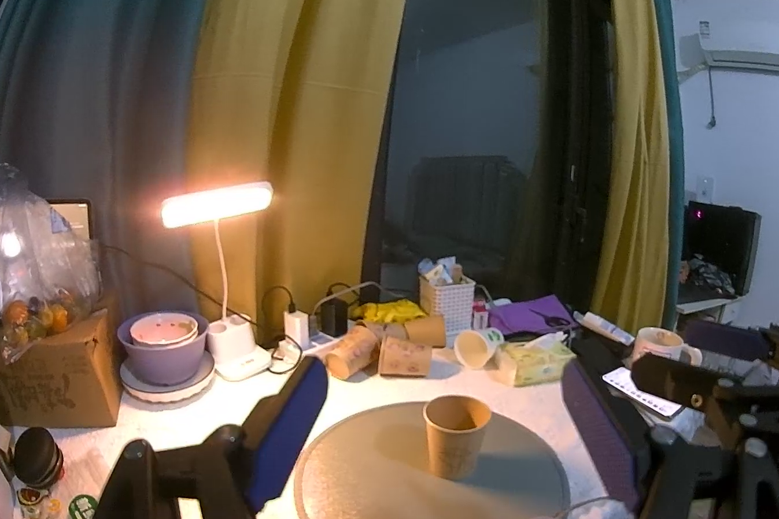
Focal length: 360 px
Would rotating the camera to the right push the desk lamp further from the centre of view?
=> Yes.
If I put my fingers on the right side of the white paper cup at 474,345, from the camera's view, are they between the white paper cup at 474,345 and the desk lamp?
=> No.
